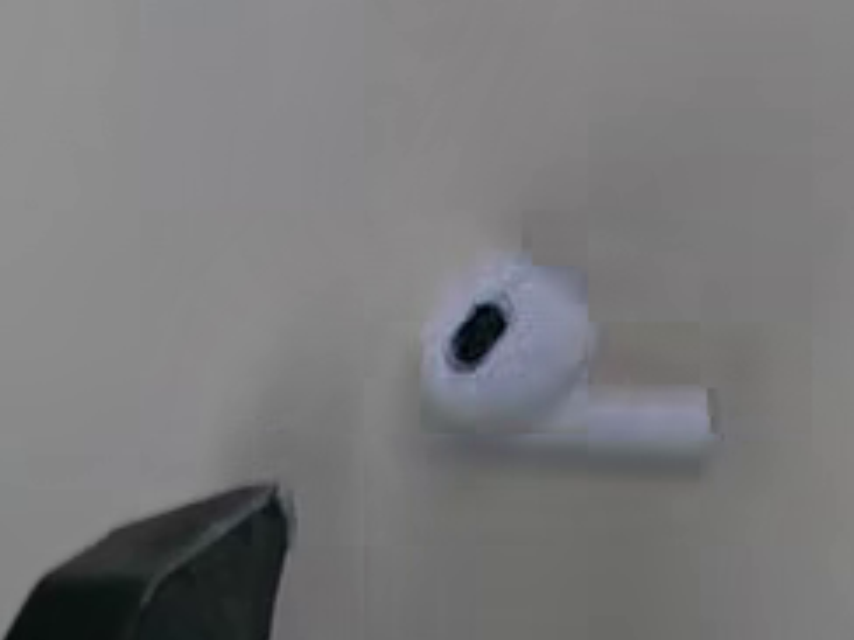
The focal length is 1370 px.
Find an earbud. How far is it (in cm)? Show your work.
Pixel: (512, 333)
Edge pixels: (559, 449), (580, 297)
Span in pixels = √((580 − 559)² + (449 − 297)²) = 153 px
True span ≈ 1.4 cm
Depth = focal length × true span ÷ span in pixels = 1370 × 1.4 ÷ 153 = 12.5 cm
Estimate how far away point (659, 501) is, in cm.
13.1
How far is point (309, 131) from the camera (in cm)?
12.7
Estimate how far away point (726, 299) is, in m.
0.132
